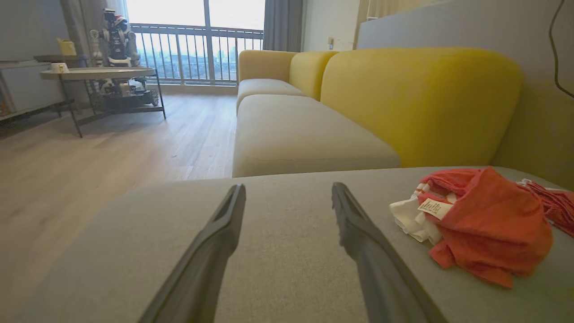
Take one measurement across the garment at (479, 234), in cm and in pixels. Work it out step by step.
True size ≈ 12.7 cm
Opposite edges: (468, 271), (498, 174)
Apparent size = √((498 − 468)² + (271 − 174)²) = 102 px
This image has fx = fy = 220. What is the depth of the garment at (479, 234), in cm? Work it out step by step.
Distance = focal length × true size ÷ apparent size = 220 × 12.7 ÷ 102 = 27.4 cm
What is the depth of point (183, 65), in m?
3.513
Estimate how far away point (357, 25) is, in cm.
172.3
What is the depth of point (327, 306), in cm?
22.7
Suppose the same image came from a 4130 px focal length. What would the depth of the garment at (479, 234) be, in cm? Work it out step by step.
Distance = focal length × true size ÷ apparent size = 4130 × 12.7 ÷ 102 = 514.2 cm
